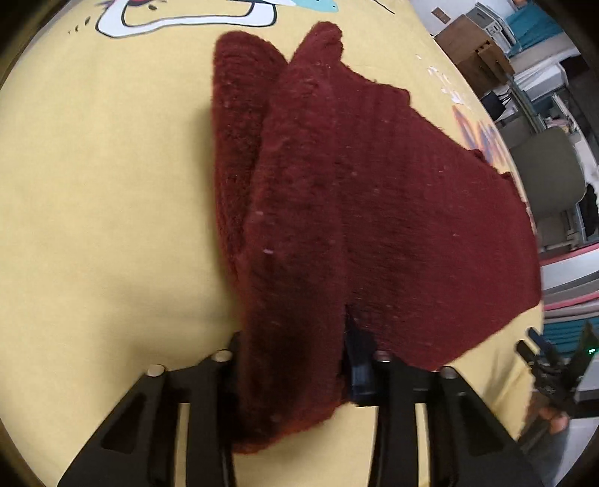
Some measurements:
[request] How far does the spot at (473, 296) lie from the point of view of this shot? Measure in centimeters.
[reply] Roughly 18.5 centimeters from the viewpoint.
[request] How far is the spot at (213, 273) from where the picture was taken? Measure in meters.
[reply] Roughly 0.121 meters from the viewpoint.
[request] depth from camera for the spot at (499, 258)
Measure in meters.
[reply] Estimated at 0.214 meters.
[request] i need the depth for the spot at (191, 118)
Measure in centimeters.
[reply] It's about 12.7 centimeters away.
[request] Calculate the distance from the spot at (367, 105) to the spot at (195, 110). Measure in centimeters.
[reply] Roughly 13.8 centimeters.
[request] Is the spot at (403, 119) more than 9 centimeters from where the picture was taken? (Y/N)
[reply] Y
